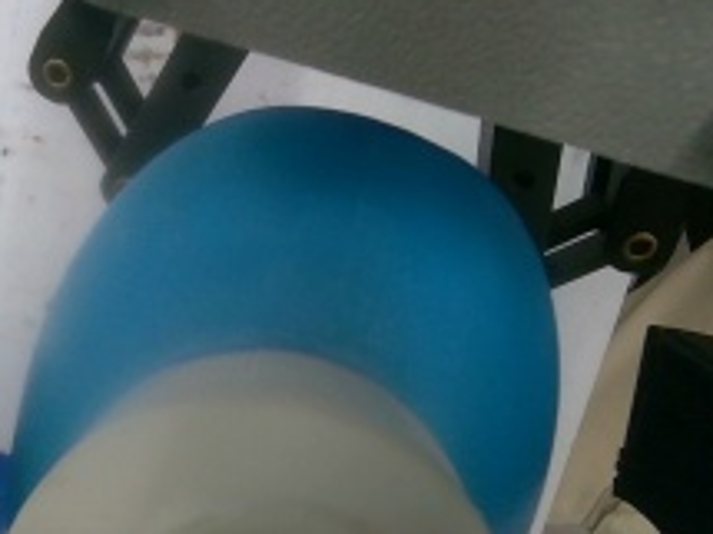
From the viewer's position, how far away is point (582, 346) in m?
0.362

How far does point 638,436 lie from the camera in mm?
95

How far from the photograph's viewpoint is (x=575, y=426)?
1.209 ft

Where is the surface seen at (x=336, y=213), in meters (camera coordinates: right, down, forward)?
(-0.003, -0.006, 0.087)

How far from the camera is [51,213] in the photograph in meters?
0.322

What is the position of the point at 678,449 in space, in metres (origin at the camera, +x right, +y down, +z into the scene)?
(0.035, 0.021, 0.088)

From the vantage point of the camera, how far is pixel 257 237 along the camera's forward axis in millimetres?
84

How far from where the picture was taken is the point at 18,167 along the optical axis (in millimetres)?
318

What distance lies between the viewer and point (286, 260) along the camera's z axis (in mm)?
83

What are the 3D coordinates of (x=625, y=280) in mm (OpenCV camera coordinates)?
(120, 7, 358)

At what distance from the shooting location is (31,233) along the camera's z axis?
323mm

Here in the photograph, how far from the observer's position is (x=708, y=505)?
0.084 metres
